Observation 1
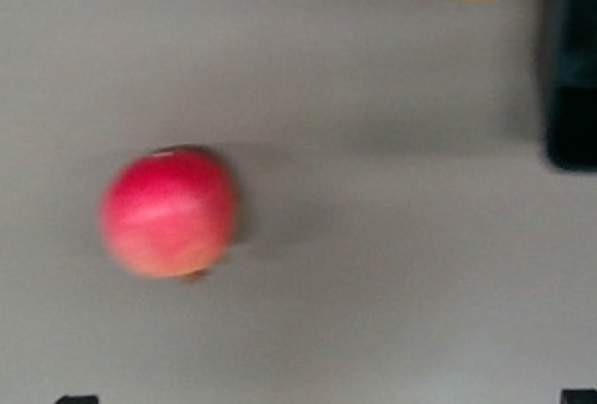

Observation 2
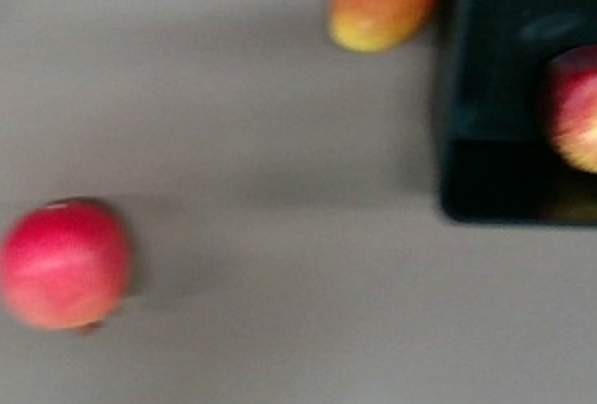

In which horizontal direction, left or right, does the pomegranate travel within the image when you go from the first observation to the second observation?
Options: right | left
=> left
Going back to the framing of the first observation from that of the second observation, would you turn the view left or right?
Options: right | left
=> left
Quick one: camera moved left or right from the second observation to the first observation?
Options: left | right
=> left
